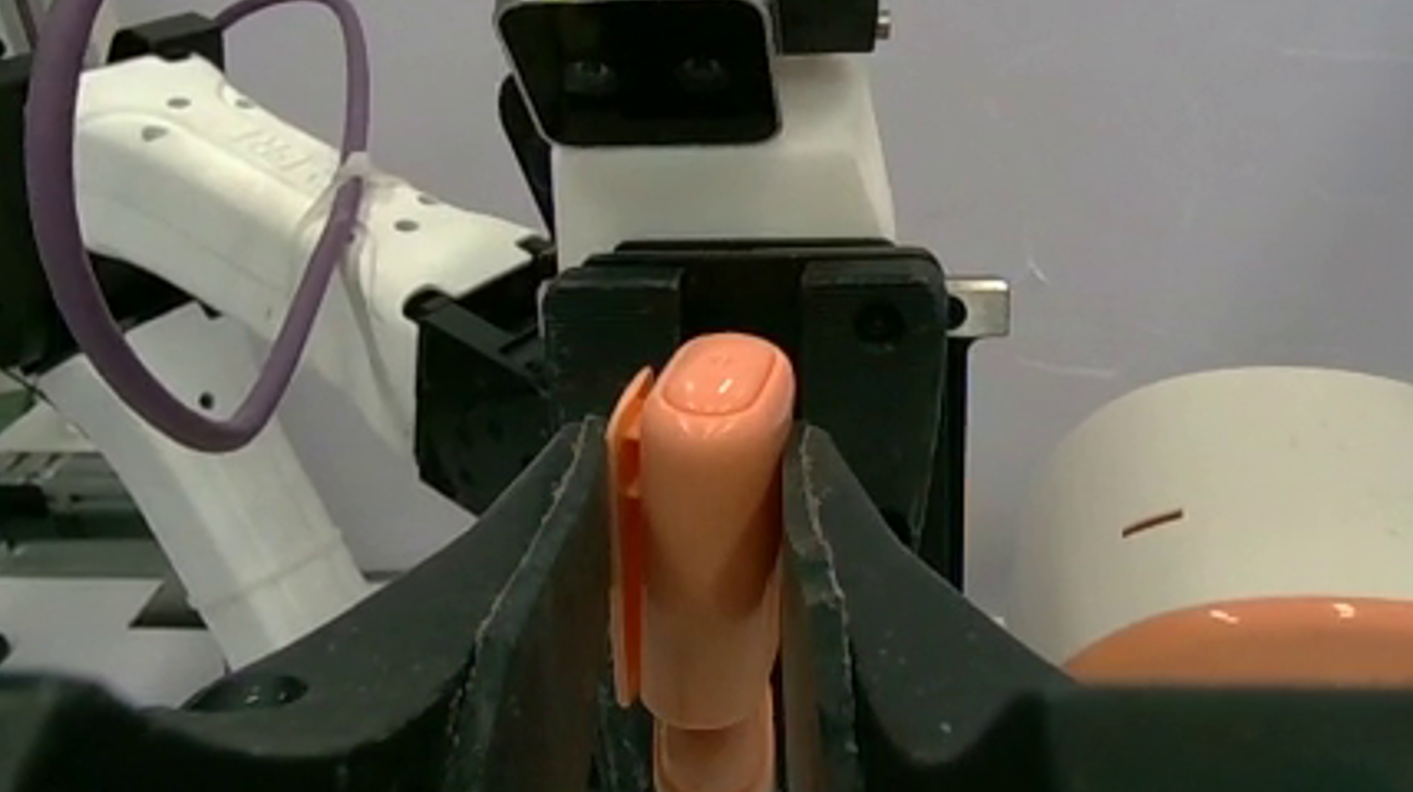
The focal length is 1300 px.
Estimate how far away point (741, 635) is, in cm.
14.1
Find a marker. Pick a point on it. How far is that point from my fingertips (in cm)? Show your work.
Where the fingertips would meet: pixel (698, 457), depth ≈ 14.9 cm
Marker: pixel (698, 440), depth ≈ 13.0 cm
Ahead = object depth - fingertip depth = 13.0 - 14.9 = -1.9 cm
Right of the fingertips ≈ 0.1 cm
Down from the fingertips ≈ -0.4 cm
Straight-line distance = √(ahead² + right² + down²) = √((-1.9)² + 0.1² + (-0.4)²) = 1.9 cm
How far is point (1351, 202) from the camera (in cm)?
69.6
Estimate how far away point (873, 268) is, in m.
0.203
